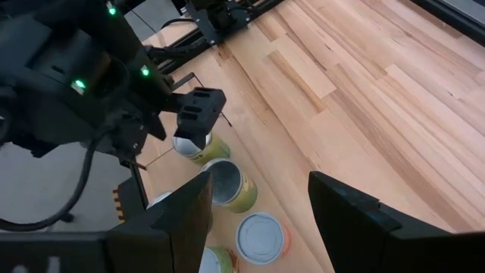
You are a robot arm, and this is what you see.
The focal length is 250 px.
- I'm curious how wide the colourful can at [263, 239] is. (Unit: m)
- about 0.064 metres
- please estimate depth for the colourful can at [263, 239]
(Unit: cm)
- about 32.1 centimetres
